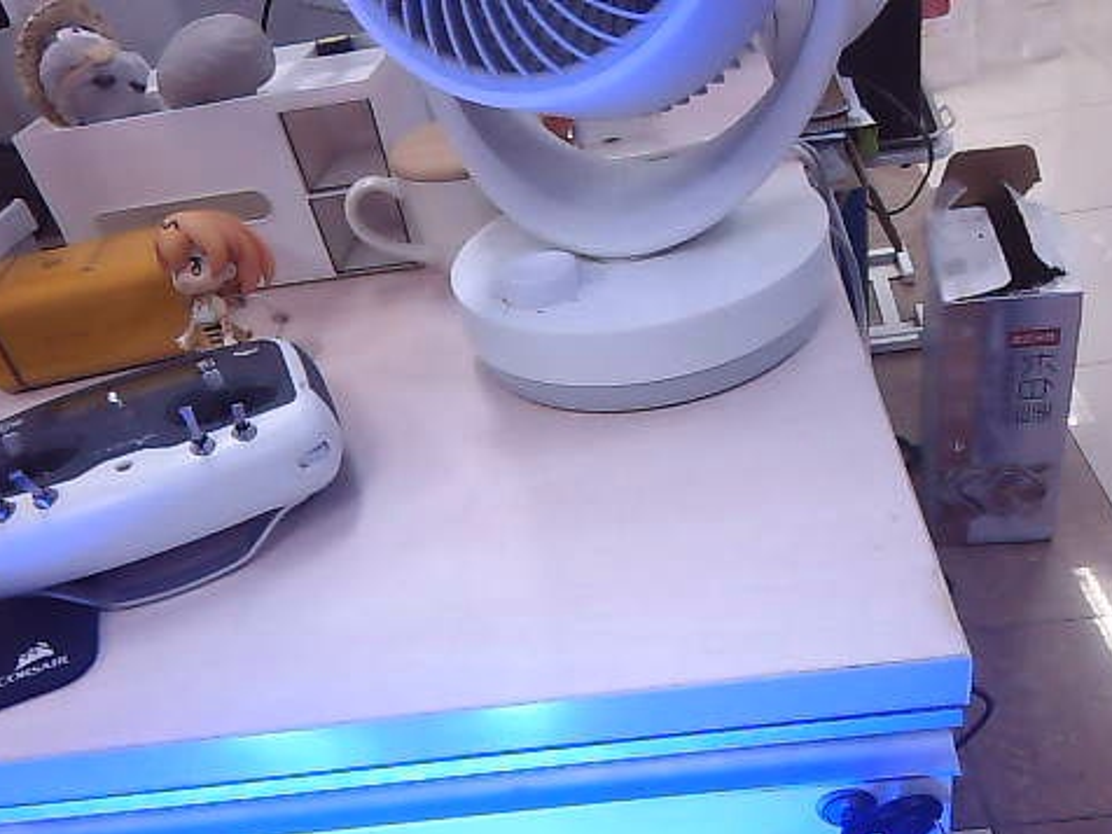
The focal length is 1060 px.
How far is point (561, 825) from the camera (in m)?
0.434
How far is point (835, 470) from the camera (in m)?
0.468
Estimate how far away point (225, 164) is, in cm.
67.8
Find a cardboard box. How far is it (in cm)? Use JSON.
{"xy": [1003, 290], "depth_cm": 132.7}
